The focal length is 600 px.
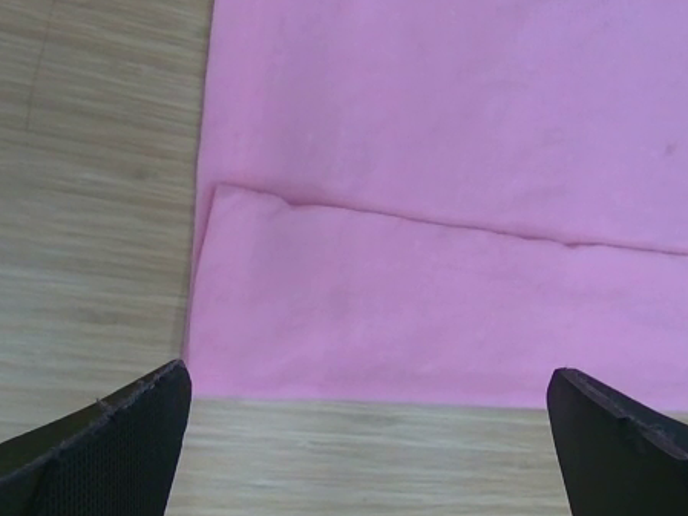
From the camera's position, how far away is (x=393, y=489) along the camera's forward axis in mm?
327

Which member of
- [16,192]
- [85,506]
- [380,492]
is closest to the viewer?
[85,506]

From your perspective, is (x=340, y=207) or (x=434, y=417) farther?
(x=434, y=417)

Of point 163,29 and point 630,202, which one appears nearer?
point 163,29

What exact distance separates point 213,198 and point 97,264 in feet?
0.200

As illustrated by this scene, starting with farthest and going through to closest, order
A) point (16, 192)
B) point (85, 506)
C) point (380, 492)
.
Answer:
point (380, 492) → point (16, 192) → point (85, 506)

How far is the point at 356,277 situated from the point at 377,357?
0.044 metres

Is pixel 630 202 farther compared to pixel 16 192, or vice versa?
pixel 630 202

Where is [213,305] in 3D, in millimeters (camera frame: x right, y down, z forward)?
(-62, 23, 294)

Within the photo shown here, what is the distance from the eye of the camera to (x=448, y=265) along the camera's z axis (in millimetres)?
320

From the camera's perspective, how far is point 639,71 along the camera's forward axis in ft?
1.102

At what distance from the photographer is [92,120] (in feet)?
0.916

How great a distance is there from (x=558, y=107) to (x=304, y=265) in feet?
0.537

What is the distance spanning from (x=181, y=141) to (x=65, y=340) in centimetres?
10.7

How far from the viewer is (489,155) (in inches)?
12.62

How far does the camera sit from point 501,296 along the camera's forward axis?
32.9 cm

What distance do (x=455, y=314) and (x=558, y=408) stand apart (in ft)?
0.617

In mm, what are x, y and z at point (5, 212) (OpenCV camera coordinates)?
(-148, -20, 274)

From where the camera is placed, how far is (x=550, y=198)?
1.085 ft

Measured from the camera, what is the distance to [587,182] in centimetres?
33.5

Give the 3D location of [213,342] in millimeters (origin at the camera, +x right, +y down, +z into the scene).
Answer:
(-63, 41, 295)

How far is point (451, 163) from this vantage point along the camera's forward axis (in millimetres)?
316

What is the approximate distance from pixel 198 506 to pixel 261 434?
0.158 ft
